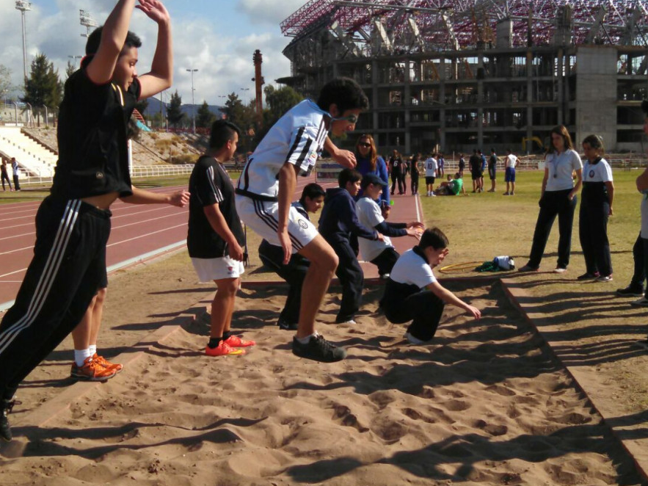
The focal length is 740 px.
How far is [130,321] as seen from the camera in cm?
749

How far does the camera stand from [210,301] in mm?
8119

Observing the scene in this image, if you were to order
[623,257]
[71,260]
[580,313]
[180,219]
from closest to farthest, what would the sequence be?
1. [71,260]
2. [580,313]
3. [623,257]
4. [180,219]

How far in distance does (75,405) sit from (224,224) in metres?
1.75

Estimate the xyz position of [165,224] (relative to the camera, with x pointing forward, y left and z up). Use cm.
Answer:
(1925, 406, 48)

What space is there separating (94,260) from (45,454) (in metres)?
1.07

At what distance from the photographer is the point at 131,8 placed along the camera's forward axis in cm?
353

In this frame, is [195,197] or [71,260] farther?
[195,197]

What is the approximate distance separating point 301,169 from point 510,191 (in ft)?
85.1

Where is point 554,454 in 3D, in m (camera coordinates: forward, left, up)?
(3.85, -1.22, -1.12)

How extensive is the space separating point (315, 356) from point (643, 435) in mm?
2160

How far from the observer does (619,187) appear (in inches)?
1301

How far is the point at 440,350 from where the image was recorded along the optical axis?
6.29 metres

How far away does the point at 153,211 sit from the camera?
928 inches

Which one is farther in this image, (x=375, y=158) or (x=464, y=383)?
(x=375, y=158)

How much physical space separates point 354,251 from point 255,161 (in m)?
2.96

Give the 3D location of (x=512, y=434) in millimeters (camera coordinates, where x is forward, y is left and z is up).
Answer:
(4202, -1088, -1107)

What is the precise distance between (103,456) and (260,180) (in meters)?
2.09

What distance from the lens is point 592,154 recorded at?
905 centimetres

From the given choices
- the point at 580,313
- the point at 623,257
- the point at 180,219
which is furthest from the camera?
the point at 180,219

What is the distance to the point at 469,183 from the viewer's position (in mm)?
41461

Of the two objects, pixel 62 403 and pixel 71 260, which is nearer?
pixel 71 260

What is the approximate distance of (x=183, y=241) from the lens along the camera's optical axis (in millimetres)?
15050
